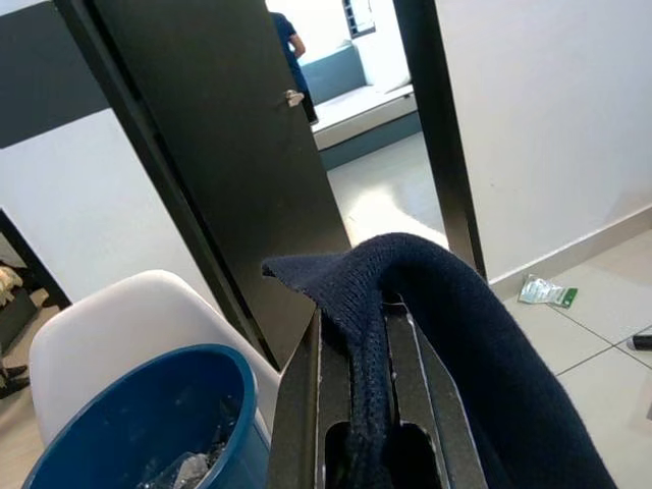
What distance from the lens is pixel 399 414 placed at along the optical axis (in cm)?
6.3

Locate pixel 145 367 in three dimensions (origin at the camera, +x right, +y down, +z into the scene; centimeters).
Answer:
(-25.6, 17.3, 57.6)

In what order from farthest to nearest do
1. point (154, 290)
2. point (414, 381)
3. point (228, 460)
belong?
point (154, 290) > point (228, 460) > point (414, 381)

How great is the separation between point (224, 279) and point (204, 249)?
0.431ft

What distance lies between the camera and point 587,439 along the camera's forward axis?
98 mm

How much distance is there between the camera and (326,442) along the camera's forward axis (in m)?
0.06

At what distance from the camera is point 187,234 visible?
3.556ft

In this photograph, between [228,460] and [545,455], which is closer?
[545,455]

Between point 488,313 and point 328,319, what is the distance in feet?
0.14

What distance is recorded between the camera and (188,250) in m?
1.09

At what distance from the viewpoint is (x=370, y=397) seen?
67 millimetres

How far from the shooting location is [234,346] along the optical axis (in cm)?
65.7

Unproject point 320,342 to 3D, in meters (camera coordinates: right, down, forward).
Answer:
(-0.002, 0.018, 0.073)

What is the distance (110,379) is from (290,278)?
680 millimetres

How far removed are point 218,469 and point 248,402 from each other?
0.241 ft

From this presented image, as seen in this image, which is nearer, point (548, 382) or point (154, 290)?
point (548, 382)

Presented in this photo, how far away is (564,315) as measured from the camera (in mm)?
1408

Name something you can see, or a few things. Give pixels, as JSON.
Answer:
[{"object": "blue bucket", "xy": [143, 417]}]
